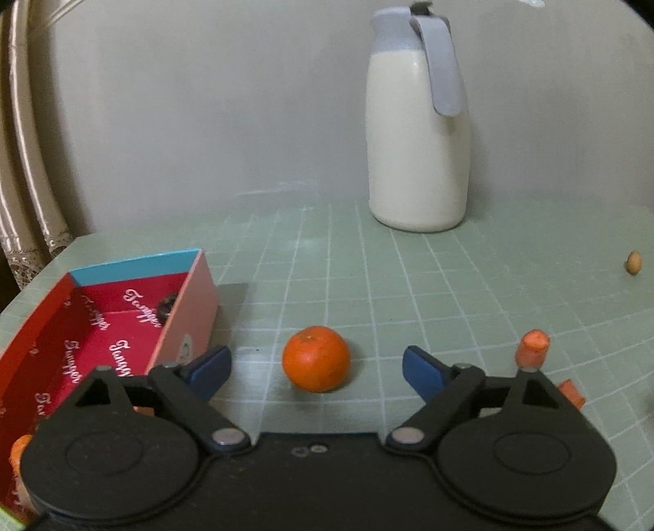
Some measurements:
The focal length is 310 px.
Question: To pick up the orange tangerine, how wide is it across? Roughly is fine.
Answer: 41 mm

Question: Out of the orange tangerine and the red box, which is closer in?
Answer: The orange tangerine

Question: Work out how far the tall cream jug is from the camera's viewpoint. Roughly is fine.
Answer: 273 mm

